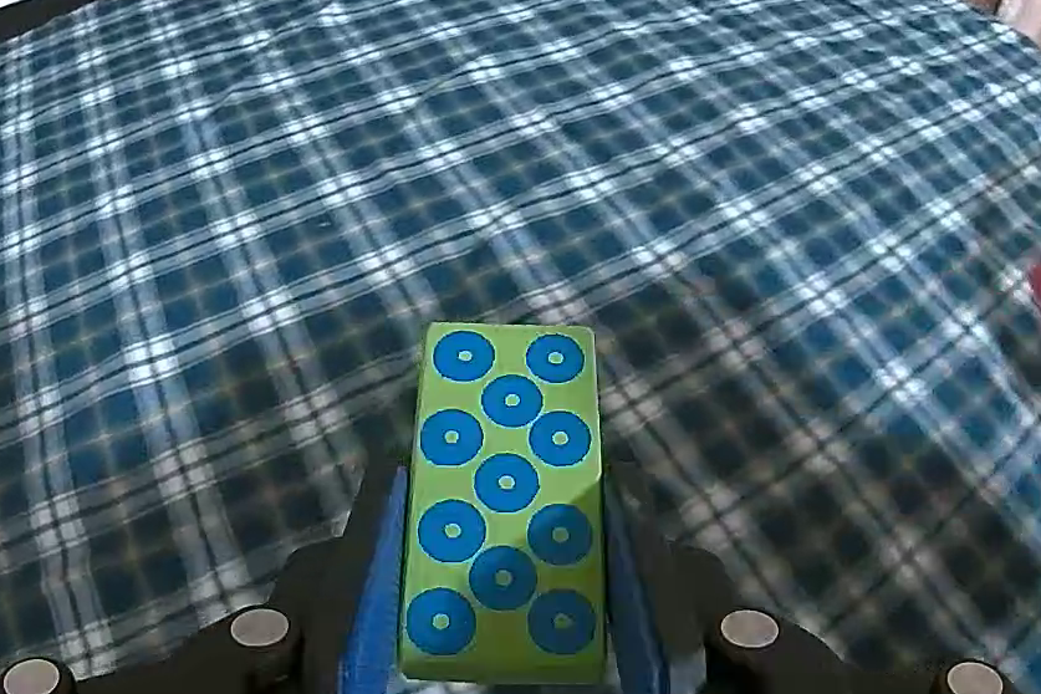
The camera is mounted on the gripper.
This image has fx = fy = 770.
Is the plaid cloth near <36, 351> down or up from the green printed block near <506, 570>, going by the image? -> up
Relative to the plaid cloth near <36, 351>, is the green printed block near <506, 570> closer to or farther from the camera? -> closer
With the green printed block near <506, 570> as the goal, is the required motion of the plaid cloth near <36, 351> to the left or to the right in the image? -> right
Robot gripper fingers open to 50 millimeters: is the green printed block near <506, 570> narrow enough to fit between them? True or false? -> true
